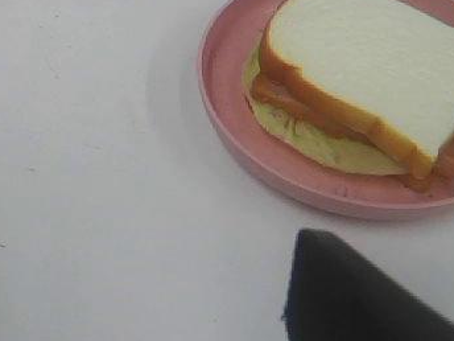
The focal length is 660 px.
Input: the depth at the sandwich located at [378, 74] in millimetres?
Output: Approximately 390 mm
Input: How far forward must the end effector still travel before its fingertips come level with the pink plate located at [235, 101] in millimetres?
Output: Approximately 306 mm
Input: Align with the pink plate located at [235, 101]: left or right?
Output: Right
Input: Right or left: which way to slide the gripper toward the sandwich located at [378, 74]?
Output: Right
